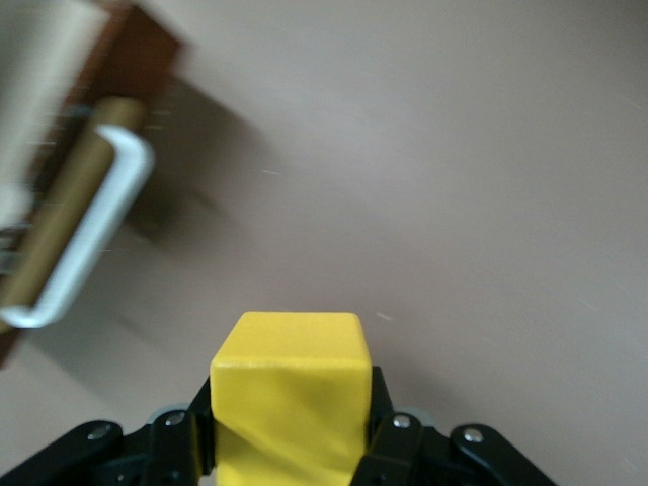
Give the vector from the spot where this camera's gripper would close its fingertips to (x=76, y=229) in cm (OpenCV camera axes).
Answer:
(-16.9, -7.1, 11.6)

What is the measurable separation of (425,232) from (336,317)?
9.52 inches

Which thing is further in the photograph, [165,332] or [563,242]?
[165,332]

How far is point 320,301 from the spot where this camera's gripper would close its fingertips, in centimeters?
24.8

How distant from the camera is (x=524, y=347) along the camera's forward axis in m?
0.382

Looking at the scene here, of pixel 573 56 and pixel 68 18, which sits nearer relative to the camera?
pixel 68 18

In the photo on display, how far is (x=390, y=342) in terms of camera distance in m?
0.402

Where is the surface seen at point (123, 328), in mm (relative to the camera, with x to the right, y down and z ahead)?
(-234, 97, 448)

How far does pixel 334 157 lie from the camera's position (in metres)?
0.402

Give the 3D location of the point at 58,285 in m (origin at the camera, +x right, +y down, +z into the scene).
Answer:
(-0.194, 0.029, 0.280)

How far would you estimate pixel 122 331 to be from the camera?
0.449 m

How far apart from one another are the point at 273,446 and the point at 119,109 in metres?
0.256

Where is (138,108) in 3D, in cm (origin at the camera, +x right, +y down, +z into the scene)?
(-14.4, -10.4, 29.8)

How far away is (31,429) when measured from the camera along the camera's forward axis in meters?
0.474

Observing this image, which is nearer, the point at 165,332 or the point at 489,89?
the point at 489,89

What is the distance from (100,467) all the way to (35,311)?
0.774 feet

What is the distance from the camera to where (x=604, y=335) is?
37.0cm

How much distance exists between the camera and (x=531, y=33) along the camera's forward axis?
1.208 feet

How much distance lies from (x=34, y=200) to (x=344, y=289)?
27.1 centimetres

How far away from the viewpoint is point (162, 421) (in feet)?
0.371

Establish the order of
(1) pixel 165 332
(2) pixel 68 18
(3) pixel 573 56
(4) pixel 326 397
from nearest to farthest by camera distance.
(4) pixel 326 397, (2) pixel 68 18, (3) pixel 573 56, (1) pixel 165 332

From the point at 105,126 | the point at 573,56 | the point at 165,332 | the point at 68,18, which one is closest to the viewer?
the point at 105,126

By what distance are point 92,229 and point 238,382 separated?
8.28 inches

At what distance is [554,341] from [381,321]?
16.8 cm

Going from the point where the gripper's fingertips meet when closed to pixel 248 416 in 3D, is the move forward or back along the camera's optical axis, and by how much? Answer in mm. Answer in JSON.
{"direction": "back", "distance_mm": 36}

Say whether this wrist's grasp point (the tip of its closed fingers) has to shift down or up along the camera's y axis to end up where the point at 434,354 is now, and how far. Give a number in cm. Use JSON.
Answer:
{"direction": "down", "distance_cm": 5.2}

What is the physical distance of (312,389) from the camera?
5.05 inches
